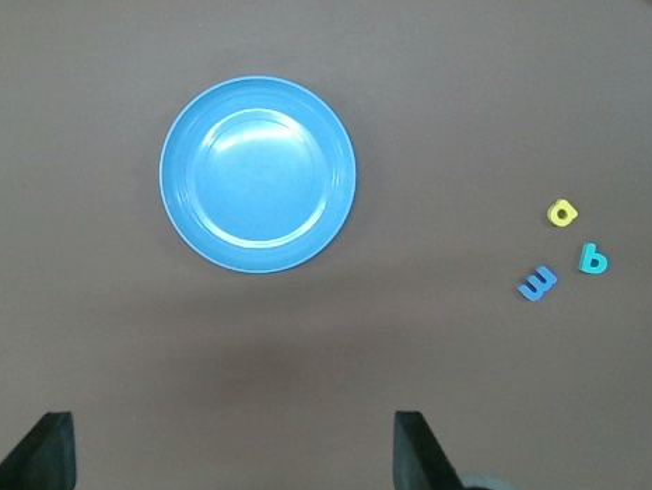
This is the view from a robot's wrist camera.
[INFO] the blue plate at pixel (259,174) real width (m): 0.198
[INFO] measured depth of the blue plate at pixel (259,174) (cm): 56.1
